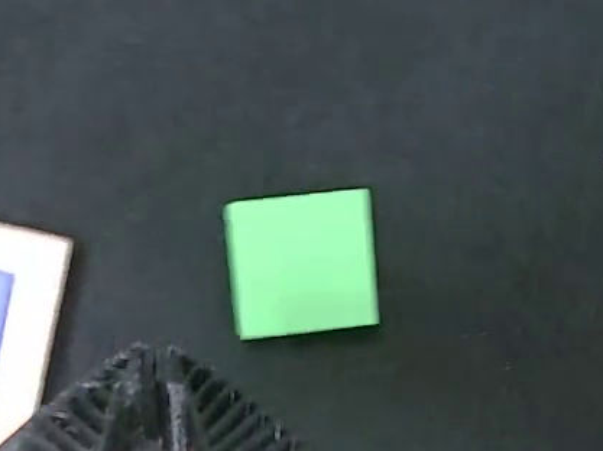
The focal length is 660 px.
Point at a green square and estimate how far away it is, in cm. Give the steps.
Pixel: (304, 262)
Edge pixels: (295, 195), (309, 333)
Size in pixels = √((309 − 295)² + (333 − 195)²) = 139 px
Real size ≈ 3.6 cm
Depth = focal length × real size / size in pixels = 660 × 3.6 / 139 = 17.1 cm
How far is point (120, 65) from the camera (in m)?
0.174
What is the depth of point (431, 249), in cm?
17.8
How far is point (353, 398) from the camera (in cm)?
17.9
